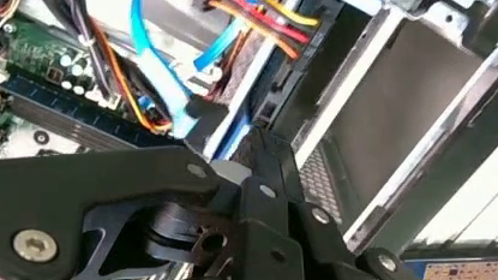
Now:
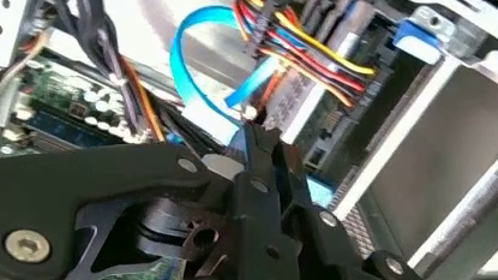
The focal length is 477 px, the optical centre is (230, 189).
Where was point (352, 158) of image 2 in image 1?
[304, 111]
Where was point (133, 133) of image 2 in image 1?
[106, 97]
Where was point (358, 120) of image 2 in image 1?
[303, 72]
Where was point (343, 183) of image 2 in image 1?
[297, 137]
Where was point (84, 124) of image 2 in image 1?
[60, 88]
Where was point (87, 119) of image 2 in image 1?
[63, 84]
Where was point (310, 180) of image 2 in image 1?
hidden
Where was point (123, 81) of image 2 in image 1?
[90, 41]
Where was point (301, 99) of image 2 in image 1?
[255, 54]
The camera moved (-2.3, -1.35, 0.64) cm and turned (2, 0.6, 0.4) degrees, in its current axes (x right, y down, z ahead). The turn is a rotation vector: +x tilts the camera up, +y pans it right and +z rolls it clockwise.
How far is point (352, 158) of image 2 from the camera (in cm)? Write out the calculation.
Same point in image 1: (304, 111)
Lens distortion: small
With the camera's turn undone = (304, 111) rotated by (-2, -0.6, -0.4) degrees = (298, 128)
Shift in x = 298 − 352 = -54 px
Pixels from centre = 298 − 230 = 68 px
Depth = (focal length × move right − pixels from centre × move ahead) / shift = (477 × (-2.3) − 68 × 0.64) / (-54) = (-1097.1 − 43.52) / (-54) = -1140.62 / (-54) = 21.1 cm
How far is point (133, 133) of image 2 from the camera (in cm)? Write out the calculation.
Same point in image 1: (106, 97)
Lens distortion: small
With the camera's turn undone = (106, 97) rotated by (-2, -0.6, -0.4) degrees = (101, 115)
Shift in x = 101 − 133 = -32 px
Pixels from centre = 101 − 230 = -129 px
Depth = (focal length × move right − pixels from centre × move ahead) / shift = (477 × (-2.3) − (-129) × 0.64) / (-32) = (-1097.1 − (-82.56)) / (-32) = -1014.54 / (-32) = 31.7 cm
